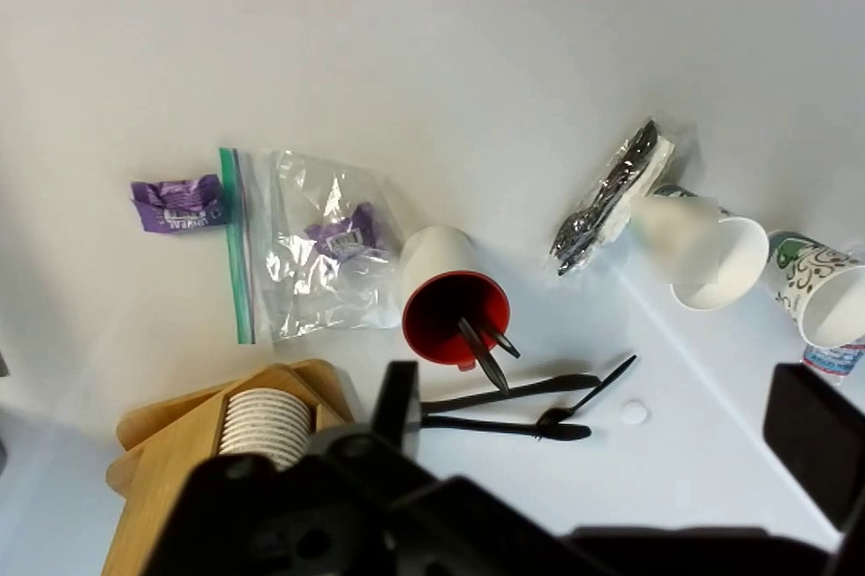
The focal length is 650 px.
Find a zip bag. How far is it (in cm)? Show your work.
Position in the image: (289, 290)
Endpoints: (228, 246), (395, 230)
Apparent size = sqrt((395 - 228)**2 + (246 - 230)**2) = 168 px
Physical size ~ 14.5 cm
Depth = focal length * physical size / apparent size = 650 * 14.5 / 168 = 56.1 cm
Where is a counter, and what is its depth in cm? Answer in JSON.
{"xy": [675, 477], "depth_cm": 83.9}
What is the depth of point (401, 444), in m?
0.128
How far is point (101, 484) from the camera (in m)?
0.677
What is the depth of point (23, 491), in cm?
66.3
